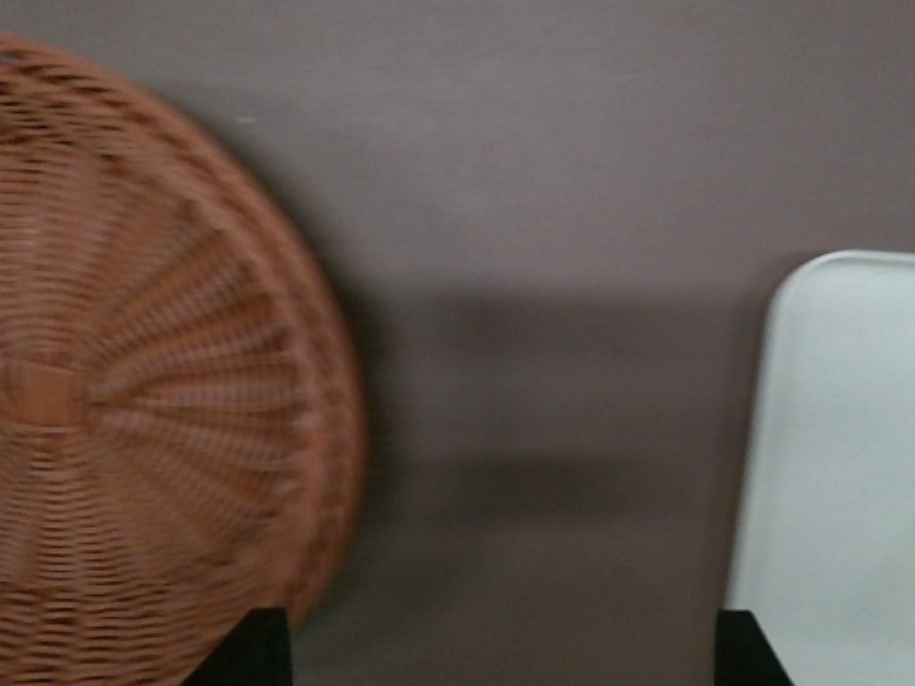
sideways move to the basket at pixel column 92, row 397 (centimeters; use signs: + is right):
-20
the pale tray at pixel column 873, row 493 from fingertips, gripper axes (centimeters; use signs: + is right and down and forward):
[18, 4, 21]
